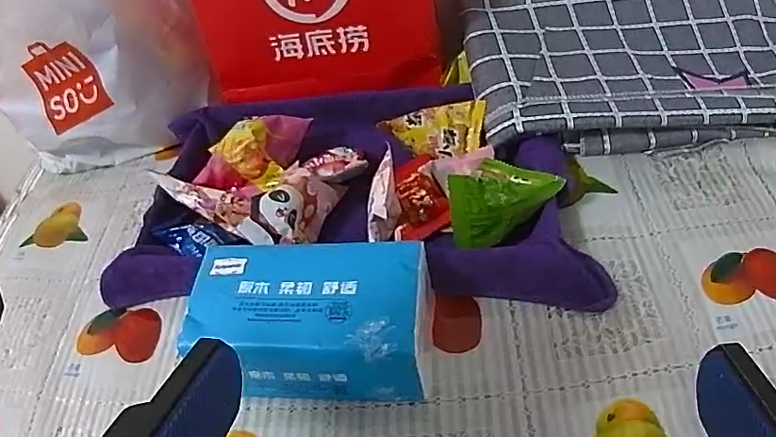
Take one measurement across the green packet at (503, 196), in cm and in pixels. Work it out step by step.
Real size ≈ 8.4 cm
Edges: (452, 218), (556, 175)
Size in the image = √((556 − 452)² + (218 − 175)²) = 113 px
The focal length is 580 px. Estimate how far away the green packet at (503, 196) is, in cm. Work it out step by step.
Depth = focal length × real size ÷ size in the image = 580 × 8.4 ÷ 113 = 43.1 cm
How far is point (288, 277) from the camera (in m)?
0.350
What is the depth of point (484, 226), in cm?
41.0
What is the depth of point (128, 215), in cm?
48.8
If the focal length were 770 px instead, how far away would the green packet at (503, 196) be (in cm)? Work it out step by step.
Depth = focal length × real size ÷ size in the image = 770 × 8.4 ÷ 113 = 57.2 cm
